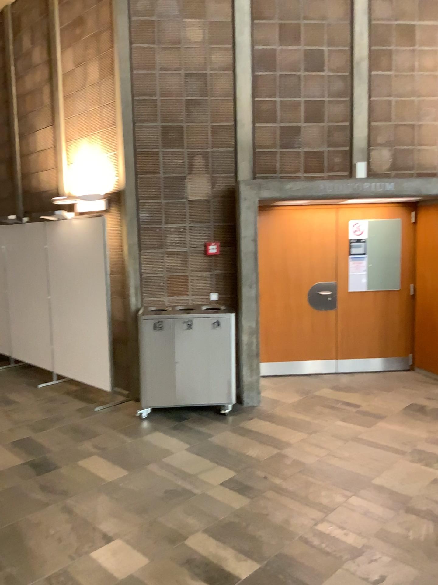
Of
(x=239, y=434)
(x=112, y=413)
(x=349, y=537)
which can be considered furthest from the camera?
(x=112, y=413)

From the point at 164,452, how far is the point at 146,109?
3288 millimetres

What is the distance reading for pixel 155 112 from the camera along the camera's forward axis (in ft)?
16.1

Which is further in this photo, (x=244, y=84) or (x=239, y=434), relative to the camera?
(x=244, y=84)

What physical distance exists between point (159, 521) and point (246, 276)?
249 centimetres

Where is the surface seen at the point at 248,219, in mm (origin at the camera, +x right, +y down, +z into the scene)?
(299, -651, 4734)

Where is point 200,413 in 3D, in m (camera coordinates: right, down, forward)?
(-0.17, 1.22, 4.66)

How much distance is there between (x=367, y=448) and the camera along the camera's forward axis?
3.82 meters

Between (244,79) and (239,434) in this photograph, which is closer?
(239,434)

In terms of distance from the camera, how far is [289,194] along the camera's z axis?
4.86 m

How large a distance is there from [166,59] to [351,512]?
14.2 feet

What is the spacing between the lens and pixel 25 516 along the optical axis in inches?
116

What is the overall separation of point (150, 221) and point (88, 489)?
8.73 ft

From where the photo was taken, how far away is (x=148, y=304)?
4.95 metres

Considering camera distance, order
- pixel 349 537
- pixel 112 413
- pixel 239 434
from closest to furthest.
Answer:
pixel 349 537, pixel 239 434, pixel 112 413

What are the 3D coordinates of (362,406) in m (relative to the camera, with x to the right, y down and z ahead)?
(1.41, 1.17, 4.72)

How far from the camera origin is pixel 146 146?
4.93 m

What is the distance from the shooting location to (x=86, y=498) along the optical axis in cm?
317

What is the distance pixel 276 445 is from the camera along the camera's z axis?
391 centimetres

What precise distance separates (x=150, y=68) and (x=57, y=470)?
380 centimetres

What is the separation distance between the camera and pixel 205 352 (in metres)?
4.58

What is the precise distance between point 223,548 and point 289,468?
102 cm
